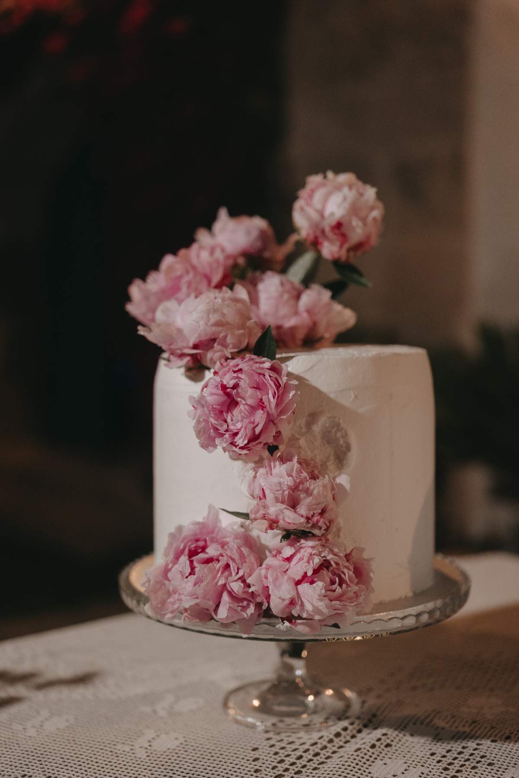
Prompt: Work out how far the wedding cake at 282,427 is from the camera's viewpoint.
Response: about 859 millimeters

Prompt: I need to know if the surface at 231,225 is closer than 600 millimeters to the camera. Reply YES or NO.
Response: NO

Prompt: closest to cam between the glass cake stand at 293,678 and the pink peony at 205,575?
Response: the pink peony

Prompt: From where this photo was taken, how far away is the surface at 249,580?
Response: about 861 millimeters

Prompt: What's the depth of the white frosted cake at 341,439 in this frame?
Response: about 925 millimeters

